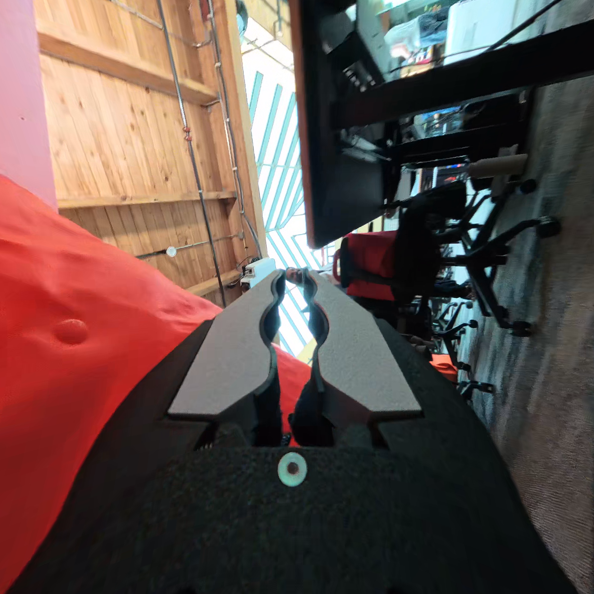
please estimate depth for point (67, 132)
2.328 meters, roughly.
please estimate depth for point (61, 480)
0.114 meters, roughly.
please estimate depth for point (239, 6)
3.229 meters, roughly.
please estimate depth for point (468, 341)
2.360 meters, roughly.
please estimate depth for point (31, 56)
0.238 meters, roughly.
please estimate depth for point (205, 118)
3.609 meters, roughly.
